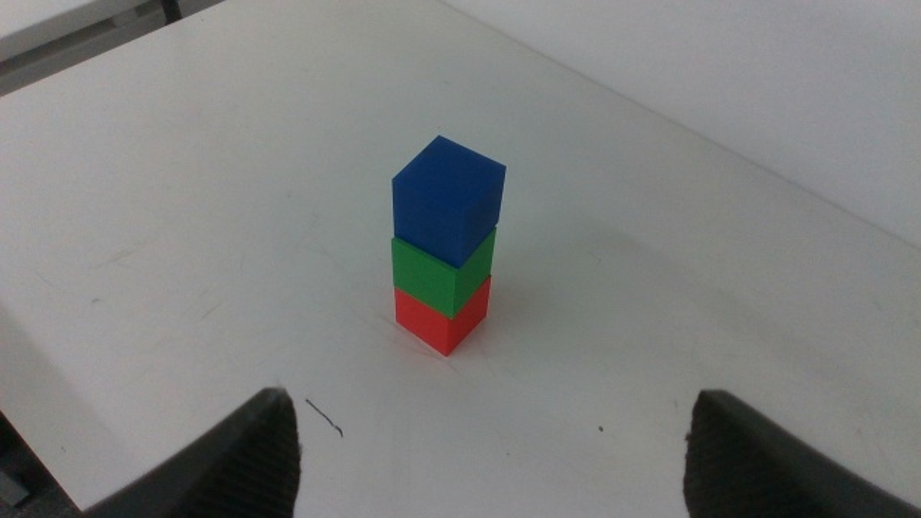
Question: The gripper tips — how far from the blue cube at <449, 184> in cm?
Answer: 27.2

Question: whats the distance gripper tips -> the green cube at <442, 285>
(Unit: cm)
Answer: 30.2

